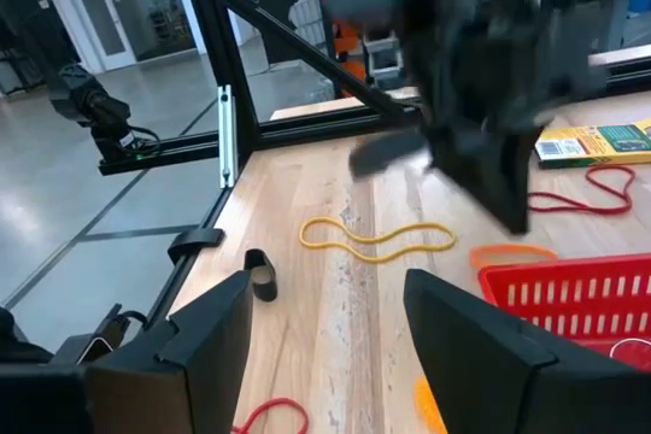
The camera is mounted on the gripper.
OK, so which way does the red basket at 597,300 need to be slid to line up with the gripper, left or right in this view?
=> Left
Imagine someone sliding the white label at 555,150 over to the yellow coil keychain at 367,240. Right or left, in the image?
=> Left
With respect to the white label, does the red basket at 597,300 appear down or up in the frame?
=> Down
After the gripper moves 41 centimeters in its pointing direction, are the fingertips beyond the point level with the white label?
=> Yep
